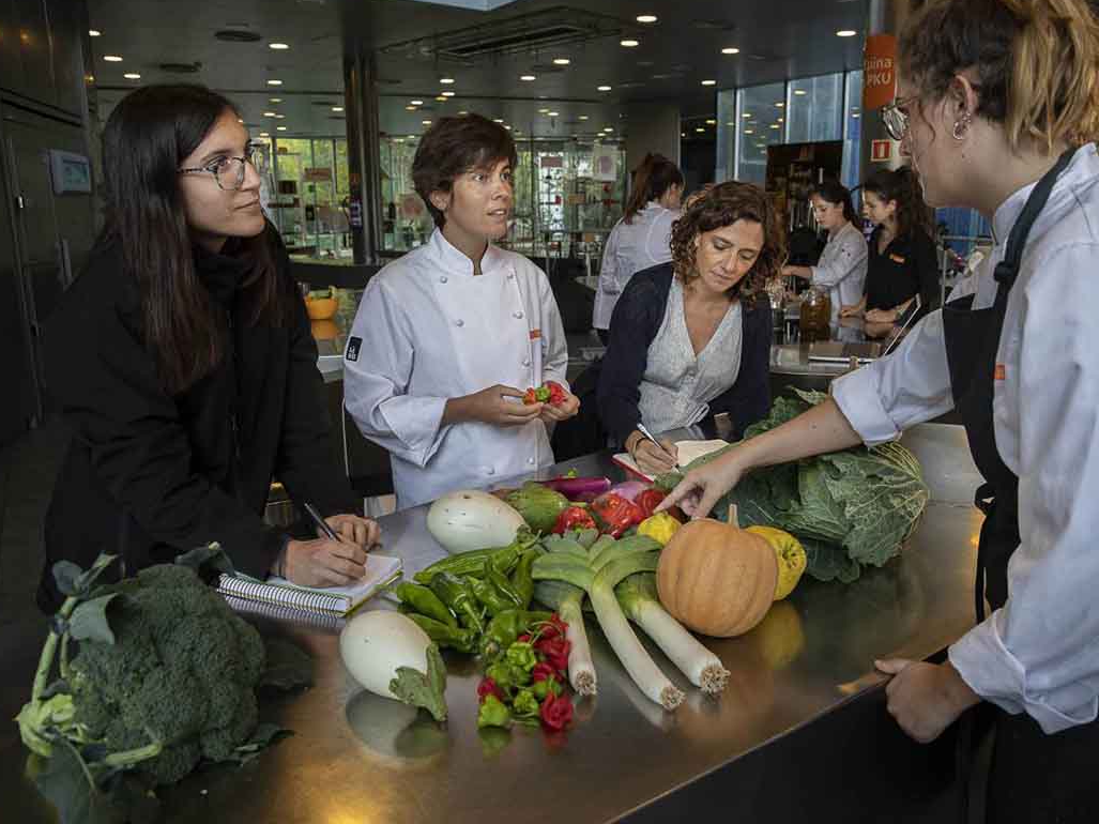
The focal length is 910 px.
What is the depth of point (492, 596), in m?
1.41
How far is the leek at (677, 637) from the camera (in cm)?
138.0
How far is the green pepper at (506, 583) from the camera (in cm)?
145.4
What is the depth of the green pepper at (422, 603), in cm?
143.3
